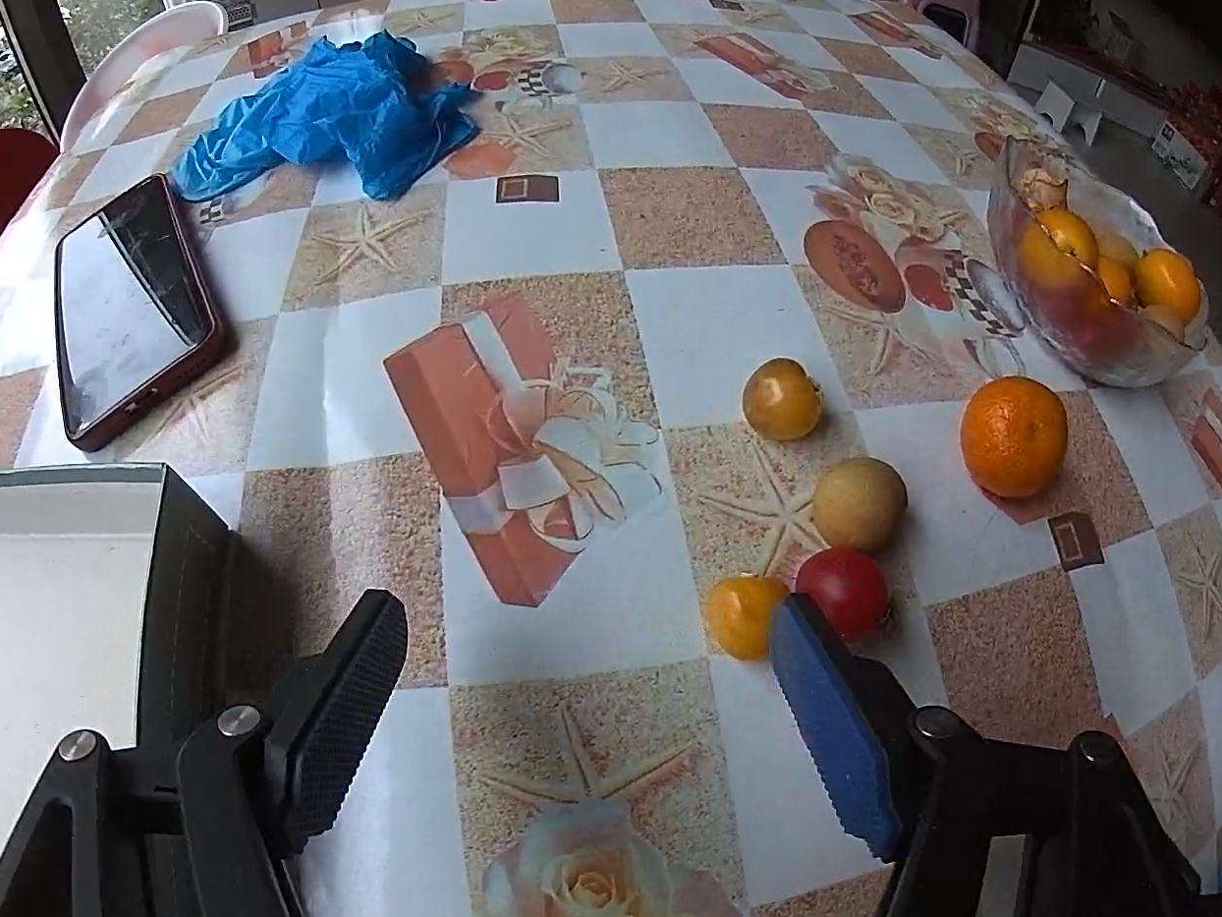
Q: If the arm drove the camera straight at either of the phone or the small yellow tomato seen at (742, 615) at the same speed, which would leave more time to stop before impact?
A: the phone
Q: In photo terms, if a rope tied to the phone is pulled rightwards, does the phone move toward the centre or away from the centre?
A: toward the centre
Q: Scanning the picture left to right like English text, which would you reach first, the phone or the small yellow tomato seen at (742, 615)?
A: the phone
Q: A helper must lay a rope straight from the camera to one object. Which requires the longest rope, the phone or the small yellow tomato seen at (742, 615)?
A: the phone
